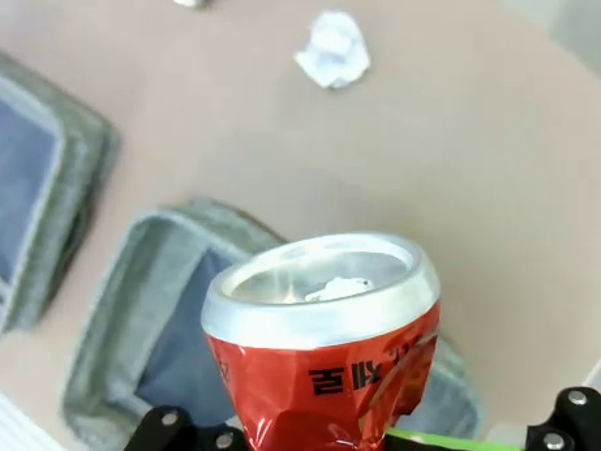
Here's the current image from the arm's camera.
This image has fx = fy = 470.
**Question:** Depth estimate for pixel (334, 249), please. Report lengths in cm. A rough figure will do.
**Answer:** 11 cm

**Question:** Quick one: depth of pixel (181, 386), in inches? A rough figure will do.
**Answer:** 16 in

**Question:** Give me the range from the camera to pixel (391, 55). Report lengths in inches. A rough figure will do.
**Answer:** 14 in

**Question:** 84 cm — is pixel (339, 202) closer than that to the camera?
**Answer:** Yes

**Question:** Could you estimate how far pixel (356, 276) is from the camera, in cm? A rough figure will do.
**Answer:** 11 cm

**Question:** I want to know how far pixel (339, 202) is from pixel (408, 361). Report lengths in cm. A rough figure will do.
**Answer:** 29 cm

